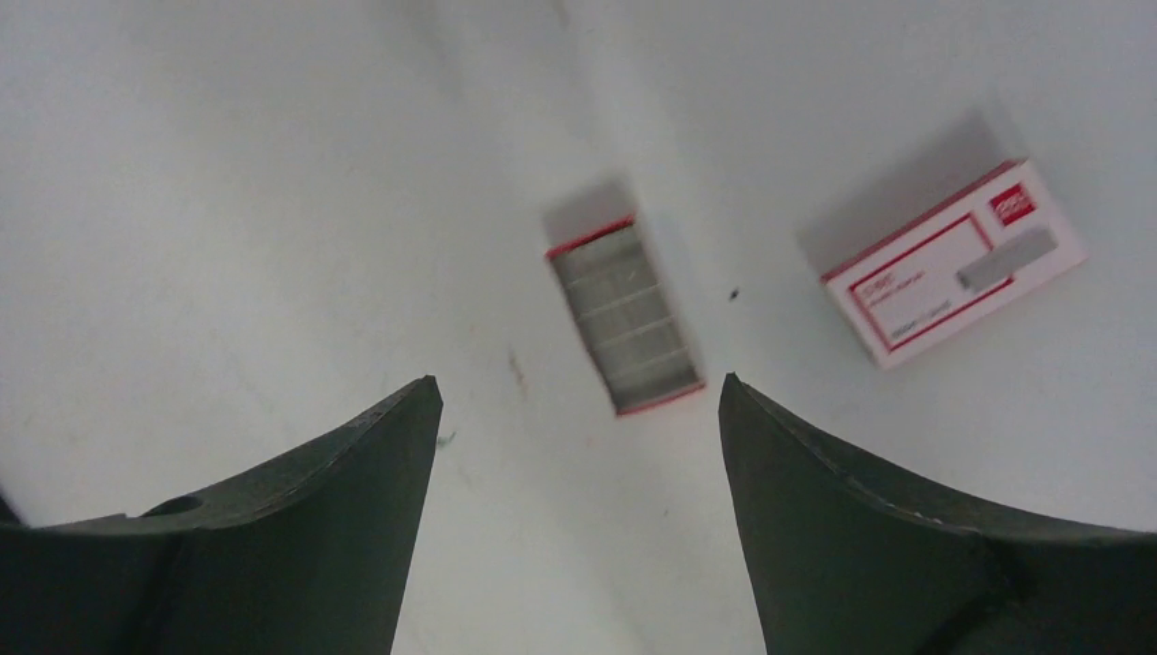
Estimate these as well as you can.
Prompt: The small box located at 989,244: how wide?
Response: 0.037 m

